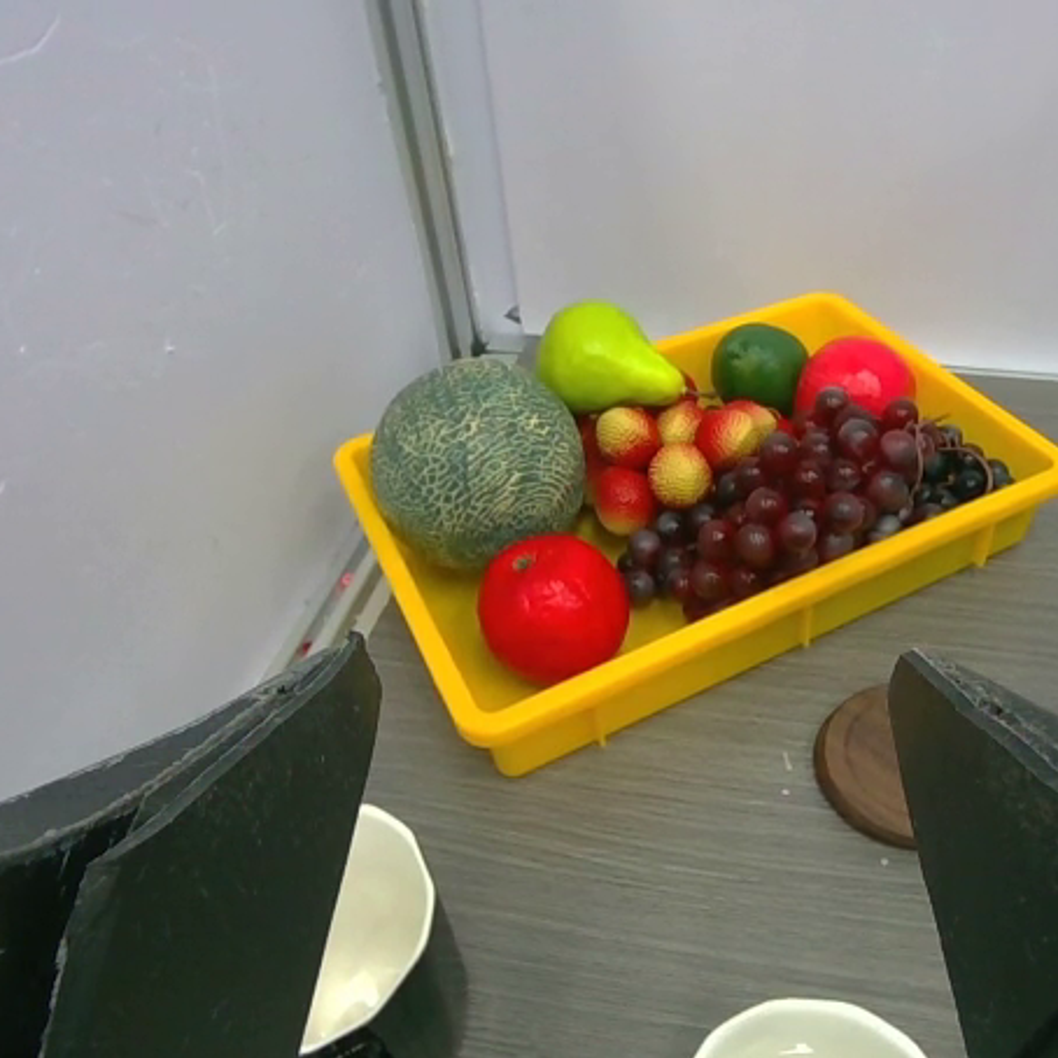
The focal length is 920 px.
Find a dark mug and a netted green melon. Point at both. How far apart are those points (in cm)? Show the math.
Dark mug: at (385, 1024), depth ~ 28.1 cm
Netted green melon: at (478, 455), depth ~ 46.8 cm
Offset in the image plane ~ 19.8 cm
Depth offset = 46.8 - 28.1 = 18.7 cm
Distance = sqrt(offset in the image plane**2 + depth offset**2) = sqrt(19.8**2 + 18.7**2) = 27.2 cm
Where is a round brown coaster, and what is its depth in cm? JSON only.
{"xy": [856, 767], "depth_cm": 43.4}
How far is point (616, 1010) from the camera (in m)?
0.371
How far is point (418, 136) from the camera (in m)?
0.654
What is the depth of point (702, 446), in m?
0.526
